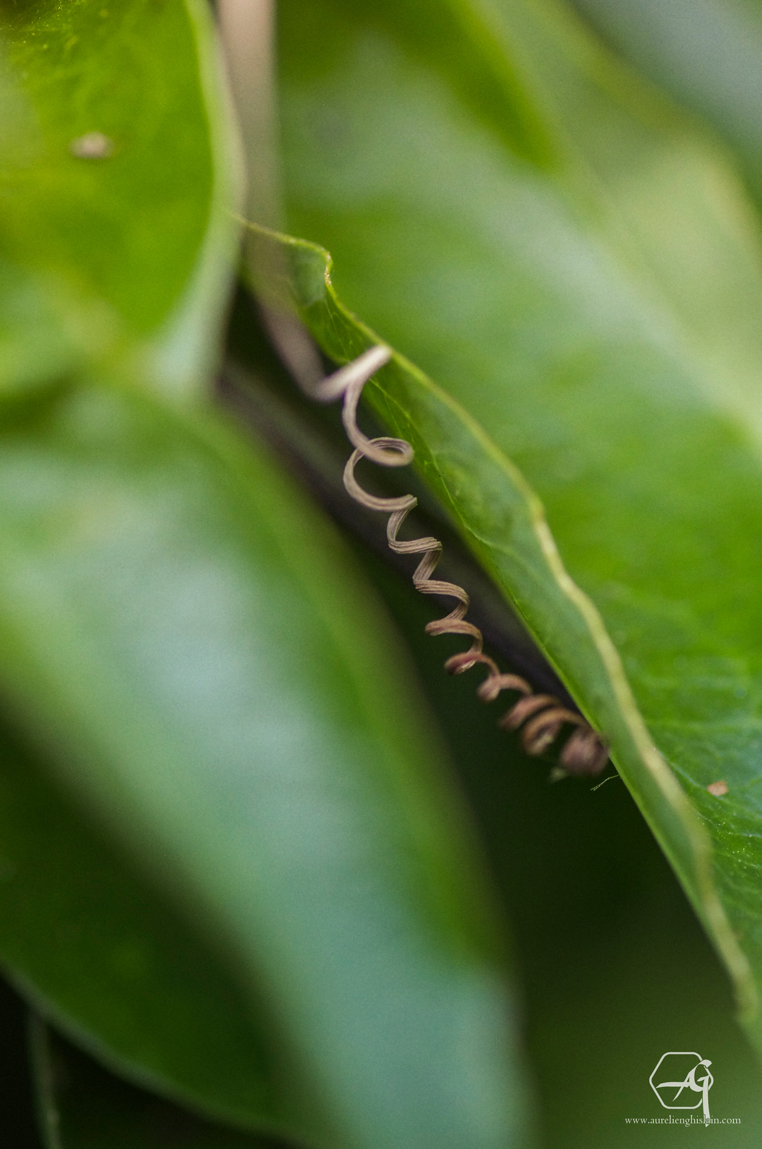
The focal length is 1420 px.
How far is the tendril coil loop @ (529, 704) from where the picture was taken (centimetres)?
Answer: 10.3 centimetres.
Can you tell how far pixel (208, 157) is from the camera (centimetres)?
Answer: 8.2 centimetres.
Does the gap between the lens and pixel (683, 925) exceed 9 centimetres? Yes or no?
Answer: Yes.
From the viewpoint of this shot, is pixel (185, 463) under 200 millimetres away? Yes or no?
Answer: Yes.
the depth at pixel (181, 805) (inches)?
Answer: 3.1 inches.
